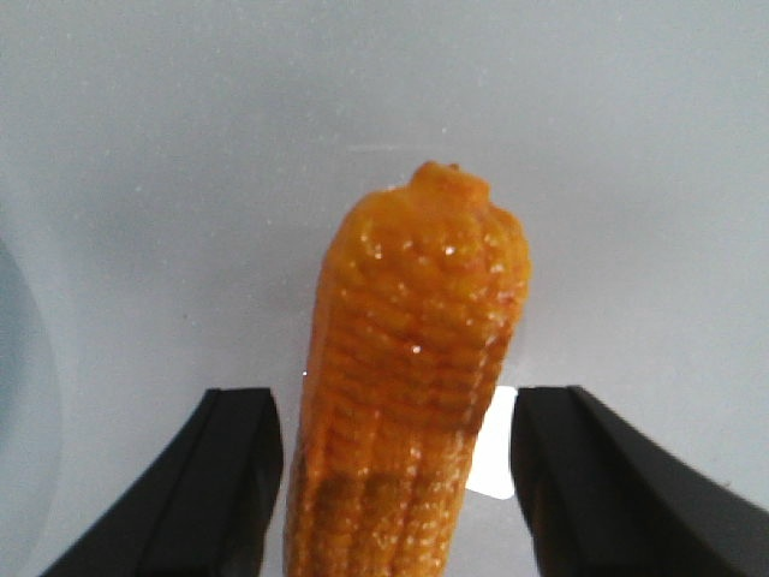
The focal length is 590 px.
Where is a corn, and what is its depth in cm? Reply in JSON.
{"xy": [423, 283], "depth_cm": 10.9}
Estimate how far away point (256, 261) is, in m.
0.161
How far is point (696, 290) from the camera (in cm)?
15.7
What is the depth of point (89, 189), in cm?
16.0
